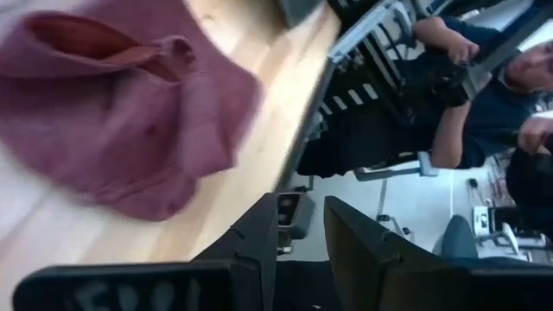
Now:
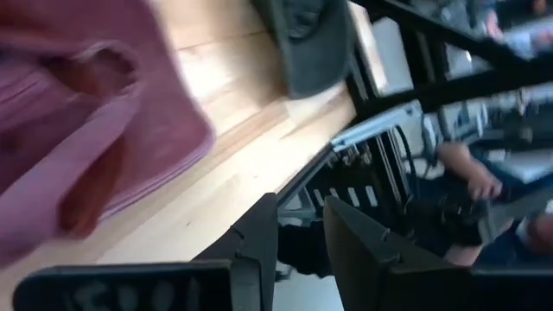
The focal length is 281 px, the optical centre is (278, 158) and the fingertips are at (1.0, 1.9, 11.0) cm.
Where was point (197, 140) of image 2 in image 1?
[249, 88]
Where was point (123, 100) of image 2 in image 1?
[200, 74]
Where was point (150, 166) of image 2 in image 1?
[233, 114]
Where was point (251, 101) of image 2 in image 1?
[263, 43]
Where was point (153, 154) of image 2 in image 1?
[228, 106]
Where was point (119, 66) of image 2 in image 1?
[176, 49]
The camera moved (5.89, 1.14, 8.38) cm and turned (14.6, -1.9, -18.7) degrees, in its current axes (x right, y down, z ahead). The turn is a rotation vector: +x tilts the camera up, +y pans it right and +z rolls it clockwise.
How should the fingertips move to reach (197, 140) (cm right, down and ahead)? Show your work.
In image 1: (249, 88)
Lens distortion: small
With the camera's turn undone = (249, 88) rotated by (-14.6, 1.9, 18.7) degrees = (271, 156)
Shift in x = 271 − 197 = 74 px
Pixels from centre = 271 − 278 = -7 px
Depth = (focal length × move right − pixels from centre × move ahead) / shift = (281 × 5.89 − (-7) × 8.38) / 74 = (1655.09 − (-58.66)) / 74 = 1713.75 / 74 = 23.2 cm
Right of the camera = (x − centre x) × depth / focal length = (197 − 278) × 23.2 / 281 = -6.7 cm
Down from the camera = (y − centre y) × depth / focal length = (140 − 158) × 23.2 / 281 = -1.5 cm
From the fingertips = (right, down, depth) − fingertips = (-6.7, -1.5, 23.2) − (1.0, 1.9, 11.0) = (-7.7, -3.4, 12.2) cm
If I closed now, would that point be between the fingertips? no
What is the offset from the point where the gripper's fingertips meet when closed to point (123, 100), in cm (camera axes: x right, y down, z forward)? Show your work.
In image 1: (200, 74)
Lens distortion: small
With the camera's turn undone = (200, 74) rotated by (-14.6, 1.9, 18.7) degrees = (231, 129)
Shift in x = 231 − 123 = 108 px
Pixels from centre = 231 − 278 = -47 px
Depth = (focal length × move right − pixels from centre × move ahead) / shift = (281 × 5.89 − (-47) × 8.38) / 108 = (1655.09 − (-393.86)) / 108 = 2048.95 / 108 = 19.0 cm
Right of the camera ≈ -10.7 cm
Down from the camera ≈ -3.9 cm
From the fingertips = (right, down, depth) − fingertips = (-10.7, -3.9, 19.0) − (1.0, 1.9, 11.0) = (-11.7, -5.8, 8.0) cm
If I closed now, would that point be between the fingertips? no
